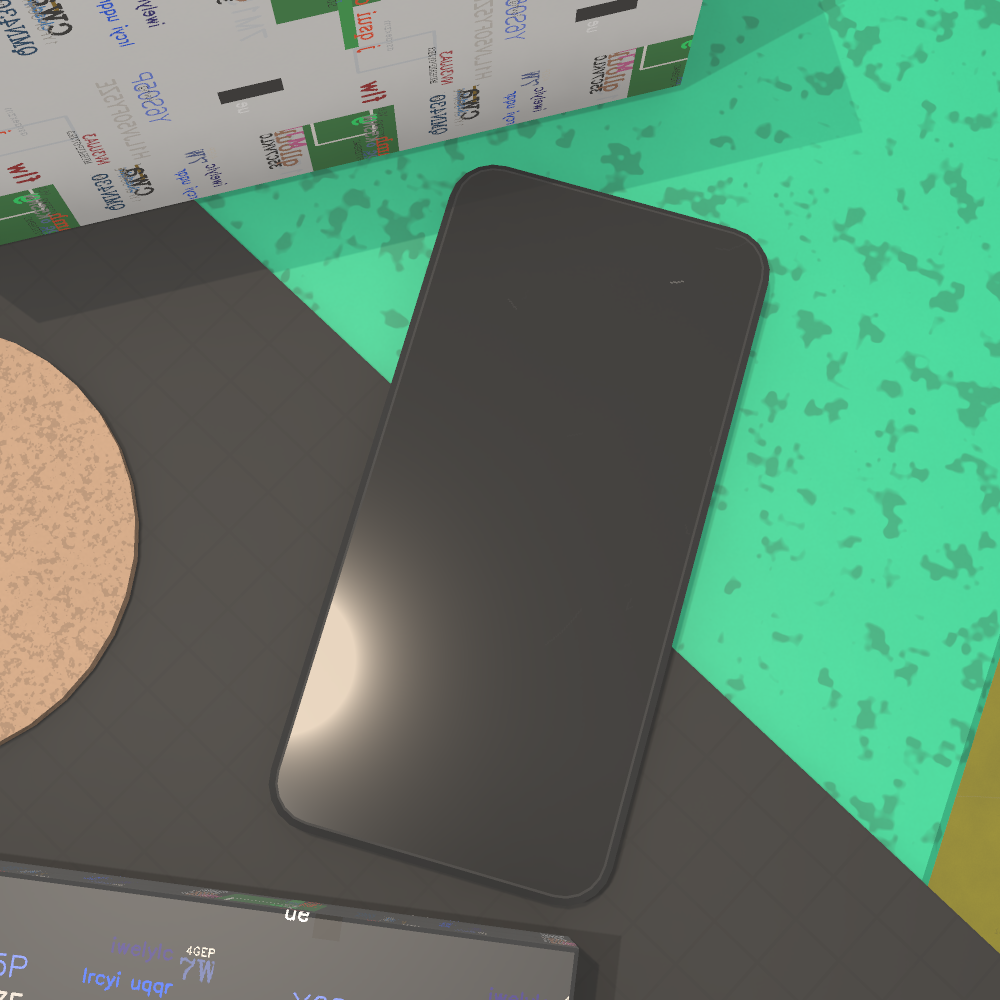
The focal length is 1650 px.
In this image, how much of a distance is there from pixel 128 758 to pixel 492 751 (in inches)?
2.98

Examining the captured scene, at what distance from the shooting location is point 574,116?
0.375m

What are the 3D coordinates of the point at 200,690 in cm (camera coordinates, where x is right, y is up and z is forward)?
(-6.3, -4.0, 34.5)

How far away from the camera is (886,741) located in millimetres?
347

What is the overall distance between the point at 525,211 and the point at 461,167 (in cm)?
2.3

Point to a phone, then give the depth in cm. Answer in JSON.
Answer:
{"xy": [523, 537], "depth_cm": 34.4}

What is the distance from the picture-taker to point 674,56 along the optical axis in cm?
35.7

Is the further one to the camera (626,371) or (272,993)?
(626,371)

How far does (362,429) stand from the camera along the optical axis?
35.7 centimetres

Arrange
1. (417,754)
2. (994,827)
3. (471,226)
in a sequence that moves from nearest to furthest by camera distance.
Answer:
(417,754), (471,226), (994,827)

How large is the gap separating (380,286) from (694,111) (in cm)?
8.2

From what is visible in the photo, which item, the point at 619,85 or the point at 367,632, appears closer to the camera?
the point at 367,632

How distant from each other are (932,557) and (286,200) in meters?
0.163

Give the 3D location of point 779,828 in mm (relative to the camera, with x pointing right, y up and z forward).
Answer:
(58, -68, 340)

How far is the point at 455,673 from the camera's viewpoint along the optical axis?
1.108 ft

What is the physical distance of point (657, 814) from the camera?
34.1cm

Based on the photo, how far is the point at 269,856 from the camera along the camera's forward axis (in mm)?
338

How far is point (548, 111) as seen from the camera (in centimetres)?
36.8
